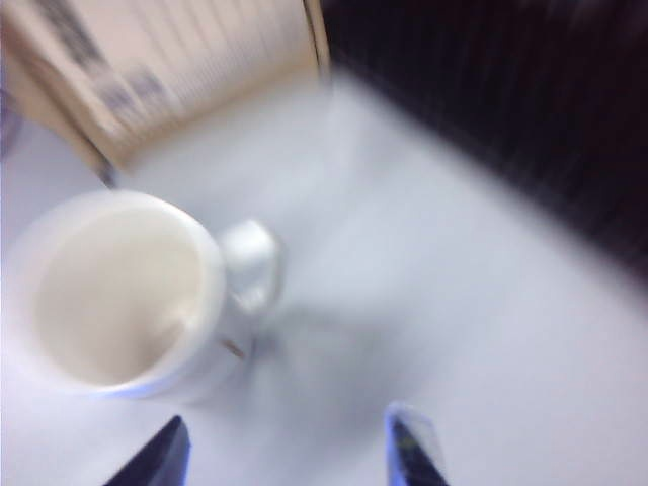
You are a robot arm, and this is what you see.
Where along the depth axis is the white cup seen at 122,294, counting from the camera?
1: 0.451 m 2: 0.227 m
2
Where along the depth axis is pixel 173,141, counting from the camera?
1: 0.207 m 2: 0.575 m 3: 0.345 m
3
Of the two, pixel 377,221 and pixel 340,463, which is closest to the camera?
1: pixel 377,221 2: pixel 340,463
2
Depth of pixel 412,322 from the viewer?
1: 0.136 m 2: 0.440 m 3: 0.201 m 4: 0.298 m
4
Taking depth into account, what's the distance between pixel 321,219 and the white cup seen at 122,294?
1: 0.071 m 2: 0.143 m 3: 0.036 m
2
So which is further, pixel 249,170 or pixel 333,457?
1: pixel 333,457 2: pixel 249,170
2
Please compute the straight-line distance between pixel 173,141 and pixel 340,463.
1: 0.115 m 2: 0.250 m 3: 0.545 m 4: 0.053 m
2
